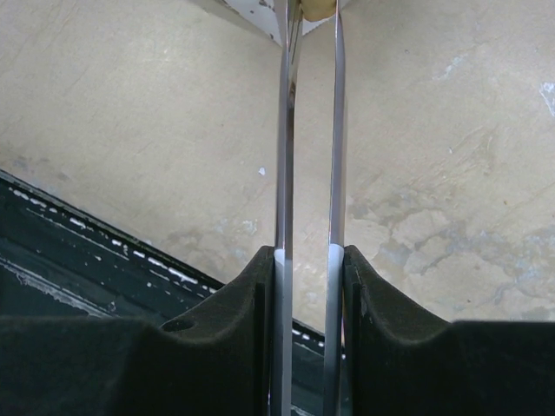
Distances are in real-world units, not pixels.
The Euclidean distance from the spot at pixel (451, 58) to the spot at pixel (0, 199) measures 37cm.
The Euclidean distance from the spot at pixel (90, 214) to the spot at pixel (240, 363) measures 30cm.
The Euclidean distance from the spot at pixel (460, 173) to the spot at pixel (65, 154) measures 31cm.
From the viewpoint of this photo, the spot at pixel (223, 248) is 31cm away.
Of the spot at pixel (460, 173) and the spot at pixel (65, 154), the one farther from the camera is the spot at pixel (65, 154).
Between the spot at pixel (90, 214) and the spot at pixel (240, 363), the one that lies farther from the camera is the spot at pixel (90, 214).
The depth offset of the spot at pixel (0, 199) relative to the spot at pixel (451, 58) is 6cm.
